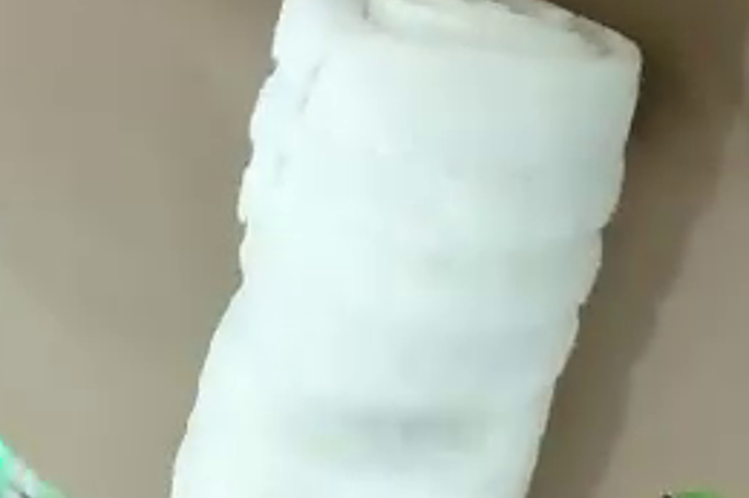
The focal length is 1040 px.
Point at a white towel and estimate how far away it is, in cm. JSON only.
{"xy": [398, 427], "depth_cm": 21.8}
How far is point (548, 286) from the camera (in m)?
0.209
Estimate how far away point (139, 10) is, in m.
0.340
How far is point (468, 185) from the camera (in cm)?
19.6
